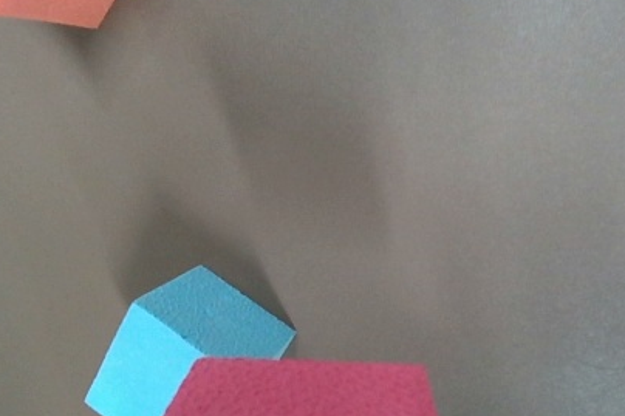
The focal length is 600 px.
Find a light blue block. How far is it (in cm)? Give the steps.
Pixel: (195, 316)
Endpoints: (87, 404), (251, 301)
Size in the image = √((251 - 87)² + (404 - 301)²) = 194 px
Actual size ≈ 8.7 cm
Distance from the camera = focal length · actual size / size in the image = 600 · 8.7 / 194 = 26.9 cm
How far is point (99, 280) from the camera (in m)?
0.32
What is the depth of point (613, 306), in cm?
25.3
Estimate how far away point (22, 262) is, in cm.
32.7
